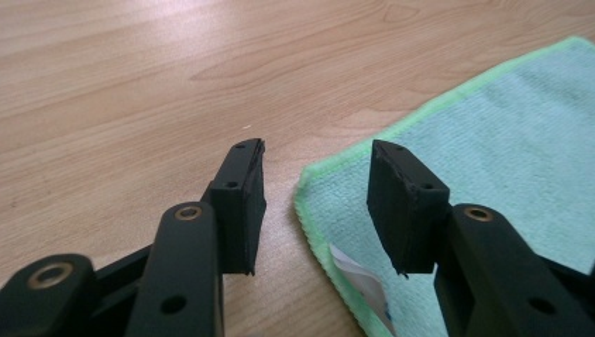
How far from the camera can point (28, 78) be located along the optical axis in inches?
5.27

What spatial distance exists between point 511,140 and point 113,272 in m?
0.184

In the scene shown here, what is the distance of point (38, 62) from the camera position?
0.454ft

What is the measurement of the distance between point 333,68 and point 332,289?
4.42 inches

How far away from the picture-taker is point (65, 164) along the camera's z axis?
0.391 feet

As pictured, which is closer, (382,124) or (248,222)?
(248,222)

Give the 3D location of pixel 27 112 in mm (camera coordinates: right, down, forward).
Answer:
(-113, -24, 126)

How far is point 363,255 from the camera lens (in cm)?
11.8

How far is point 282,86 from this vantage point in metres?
0.154

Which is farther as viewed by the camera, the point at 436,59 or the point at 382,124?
the point at 436,59

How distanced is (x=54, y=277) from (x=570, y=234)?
7.51 inches

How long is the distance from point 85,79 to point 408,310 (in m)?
0.169

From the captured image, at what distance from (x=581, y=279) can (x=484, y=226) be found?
0.019m

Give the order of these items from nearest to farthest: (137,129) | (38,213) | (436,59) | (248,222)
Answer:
1. (248,222)
2. (38,213)
3. (137,129)
4. (436,59)

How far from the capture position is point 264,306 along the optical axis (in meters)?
0.107

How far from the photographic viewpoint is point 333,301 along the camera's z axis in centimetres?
11.1

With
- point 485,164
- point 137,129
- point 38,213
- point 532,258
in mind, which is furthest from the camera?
point 485,164

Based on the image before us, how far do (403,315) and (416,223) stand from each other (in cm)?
5.7

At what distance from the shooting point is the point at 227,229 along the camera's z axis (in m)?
0.076

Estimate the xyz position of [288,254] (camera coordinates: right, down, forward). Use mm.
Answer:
(-3, 33, 117)

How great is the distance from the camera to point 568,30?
219 millimetres

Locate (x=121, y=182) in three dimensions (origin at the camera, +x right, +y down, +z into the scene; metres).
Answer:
(-0.069, 0.006, 0.119)

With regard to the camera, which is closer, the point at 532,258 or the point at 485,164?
the point at 532,258
